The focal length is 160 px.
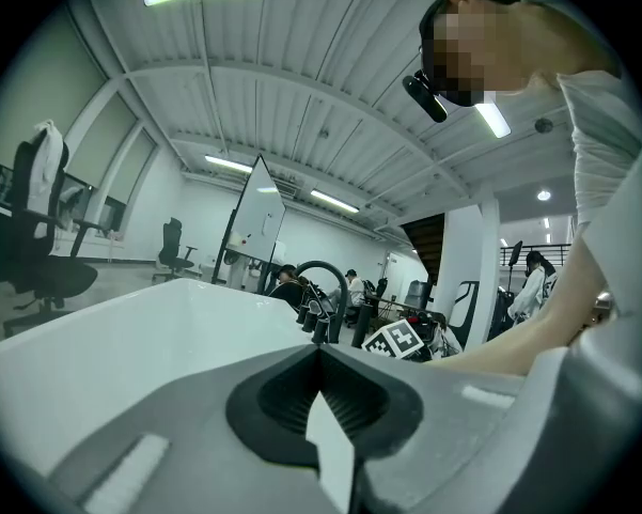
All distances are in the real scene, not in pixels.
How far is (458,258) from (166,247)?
5055 mm

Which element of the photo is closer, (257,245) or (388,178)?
(257,245)

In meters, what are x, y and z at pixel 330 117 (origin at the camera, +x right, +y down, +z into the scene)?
(0.142, -1.889, 1.784)

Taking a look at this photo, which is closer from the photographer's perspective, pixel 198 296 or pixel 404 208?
pixel 198 296

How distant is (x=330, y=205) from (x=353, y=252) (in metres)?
1.49

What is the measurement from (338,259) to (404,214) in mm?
2094

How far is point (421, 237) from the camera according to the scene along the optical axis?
379.3 centimetres

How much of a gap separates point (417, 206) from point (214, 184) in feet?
15.95

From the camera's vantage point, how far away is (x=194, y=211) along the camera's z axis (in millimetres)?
3326

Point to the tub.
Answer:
(100, 342)

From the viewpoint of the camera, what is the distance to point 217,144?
240.3 centimetres

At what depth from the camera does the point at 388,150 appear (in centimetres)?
208.9

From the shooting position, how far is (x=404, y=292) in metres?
4.58

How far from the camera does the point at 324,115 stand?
70.06 inches

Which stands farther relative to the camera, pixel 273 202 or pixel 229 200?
pixel 229 200

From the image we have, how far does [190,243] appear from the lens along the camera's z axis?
3288 mm

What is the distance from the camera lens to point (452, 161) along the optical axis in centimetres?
180.1

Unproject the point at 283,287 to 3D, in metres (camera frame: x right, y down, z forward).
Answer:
(-0.351, 0.291, 1.465)
